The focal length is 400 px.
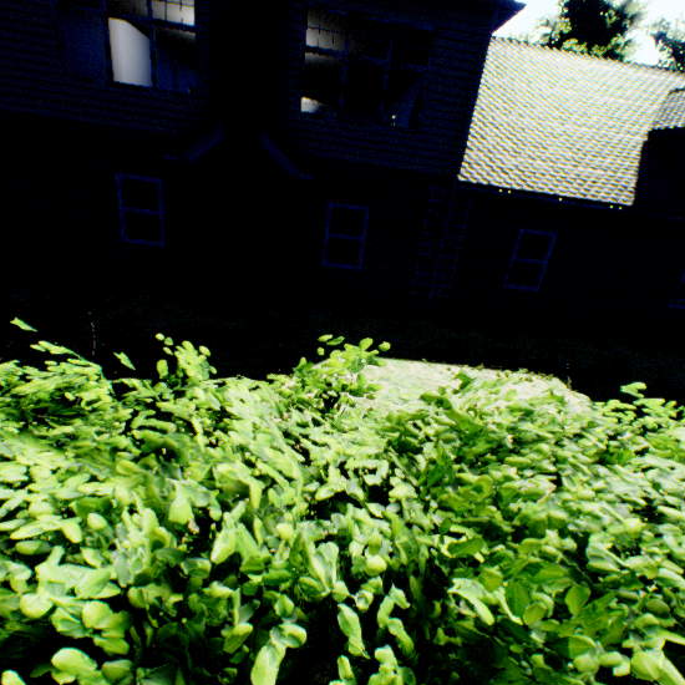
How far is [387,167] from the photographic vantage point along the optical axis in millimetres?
9658

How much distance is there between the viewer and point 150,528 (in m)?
1.47

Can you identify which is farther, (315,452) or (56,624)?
(315,452)

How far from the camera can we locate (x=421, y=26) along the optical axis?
28.2 ft

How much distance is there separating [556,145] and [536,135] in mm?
593

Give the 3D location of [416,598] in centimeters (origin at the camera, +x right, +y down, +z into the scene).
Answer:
(25, 85, 131)

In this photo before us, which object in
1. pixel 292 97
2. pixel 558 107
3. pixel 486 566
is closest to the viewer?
pixel 486 566

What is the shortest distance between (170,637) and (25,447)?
1.15m

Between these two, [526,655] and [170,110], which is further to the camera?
[170,110]

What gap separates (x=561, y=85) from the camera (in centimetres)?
1216

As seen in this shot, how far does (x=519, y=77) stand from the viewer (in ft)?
39.5

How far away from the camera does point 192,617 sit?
110cm

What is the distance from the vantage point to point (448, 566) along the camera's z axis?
1.51 metres

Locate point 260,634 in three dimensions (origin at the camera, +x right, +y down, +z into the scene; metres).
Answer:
(-0.28, 1.02, 1.37)

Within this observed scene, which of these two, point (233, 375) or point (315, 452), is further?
point (233, 375)

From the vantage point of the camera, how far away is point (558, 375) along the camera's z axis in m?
8.60

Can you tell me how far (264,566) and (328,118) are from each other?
388 inches

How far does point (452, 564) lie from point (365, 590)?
49 cm

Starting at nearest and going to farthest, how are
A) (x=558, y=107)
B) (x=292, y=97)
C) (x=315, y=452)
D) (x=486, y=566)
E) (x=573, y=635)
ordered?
1. (x=573, y=635)
2. (x=486, y=566)
3. (x=315, y=452)
4. (x=292, y=97)
5. (x=558, y=107)

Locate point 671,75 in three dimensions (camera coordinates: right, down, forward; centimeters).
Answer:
(1107, -895, 1336)

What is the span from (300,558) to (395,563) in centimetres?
35

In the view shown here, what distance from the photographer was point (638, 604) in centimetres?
121

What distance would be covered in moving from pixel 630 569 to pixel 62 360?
25.0 ft
